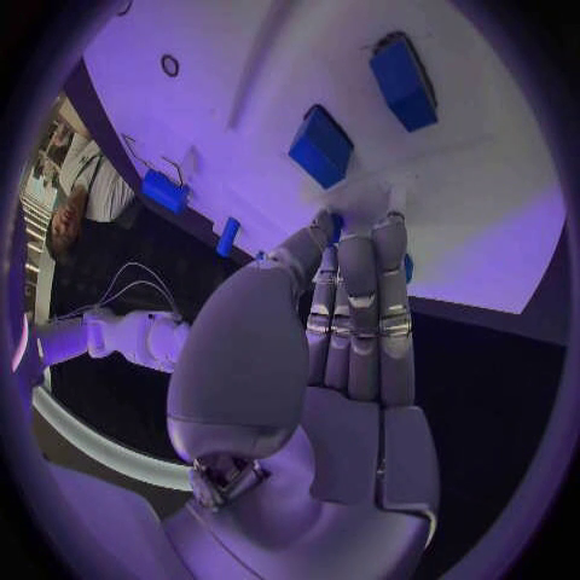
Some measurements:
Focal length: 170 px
What distance separates point <359, 178> from the camera (inches)? Use a full sentence. The estimated depth of point <359, 178> from the camera is 2.9 inches.
What distance separates point <160, 221> from the camera (inches)? Use a full sentence. The estimated depth of point <160, 221> from the camera is 17.8 inches.
What distance separates point <157, 174> from the camera (inches)? Use a full sentence. The estimated depth of point <157, 174> from the camera is 5.5 inches.
What distance separates point <429, 261> from the camera (inches)? Use a full sentence. The estimated depth of point <429, 261> from the camera is 3.9 inches.
What distance separates point <417, 214> from the camera (inches)? Use a full sentence. The estimated depth of point <417, 214> from the camera is 2.8 inches.
What distance separates point <184, 137> from the camera (inches)? Use a full sentence. The estimated depth of point <184, 137> from the camera is 3.6 inches.
Where along the depth axis is point <195, 198>, counting from the camera (inches)? Use a full sentence. The depth at point <195, 198> is 7.8 inches.
Find the real distance, not the image one, between point <157, 174> and point <359, 178>. [inches] Use a full sentence. As the crow flies, point <157, 174> to point <359, 178> is 8.7 inches.
